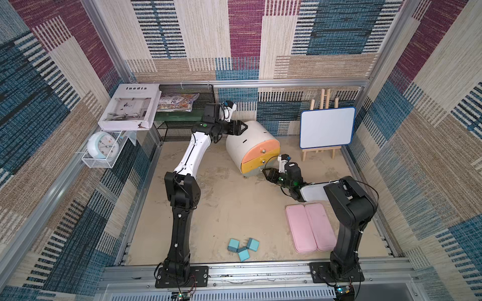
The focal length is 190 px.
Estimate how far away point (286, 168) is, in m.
0.799
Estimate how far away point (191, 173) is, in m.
0.595
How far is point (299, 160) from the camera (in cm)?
111.5
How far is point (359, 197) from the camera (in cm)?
54.0
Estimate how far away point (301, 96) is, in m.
1.054
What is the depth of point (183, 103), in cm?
84.5
